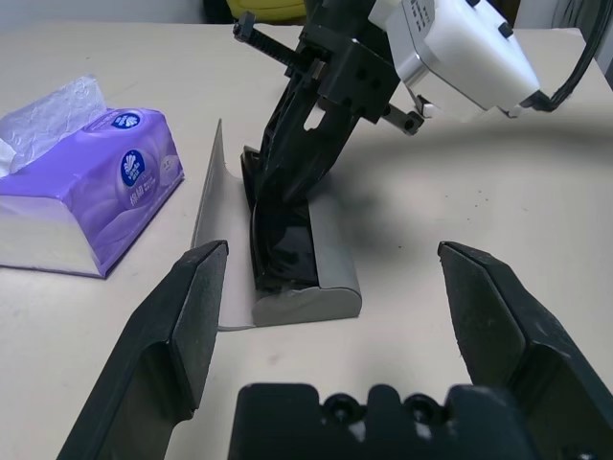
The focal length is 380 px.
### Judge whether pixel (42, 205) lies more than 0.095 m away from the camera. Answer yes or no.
Yes

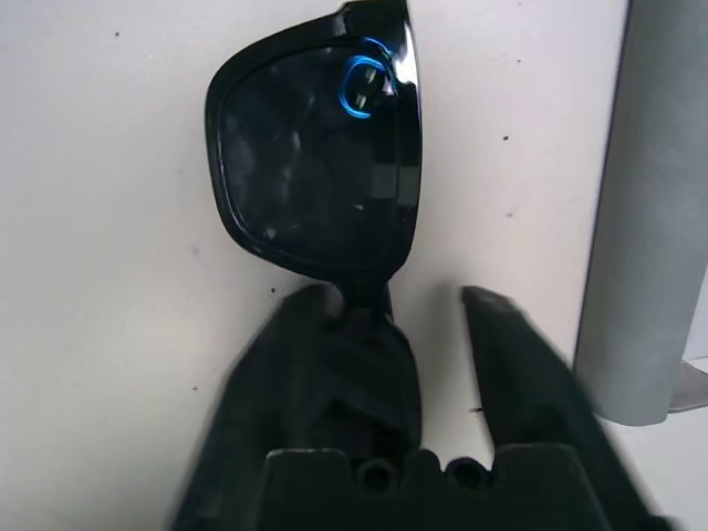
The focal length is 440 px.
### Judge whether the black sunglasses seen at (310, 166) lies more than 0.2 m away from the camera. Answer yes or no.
No

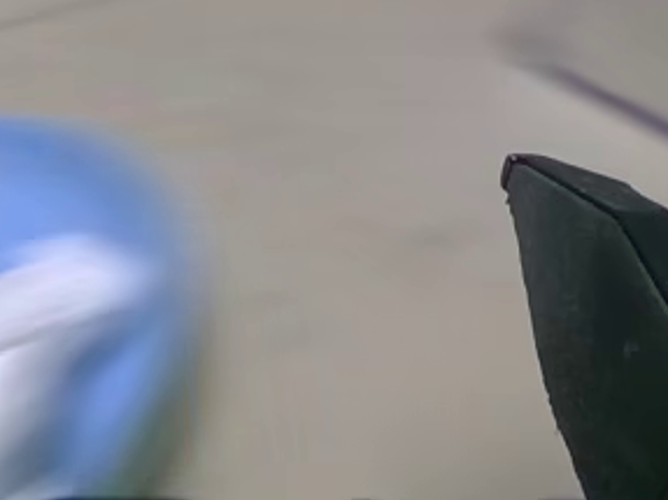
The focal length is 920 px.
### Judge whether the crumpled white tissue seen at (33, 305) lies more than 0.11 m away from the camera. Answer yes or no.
Yes

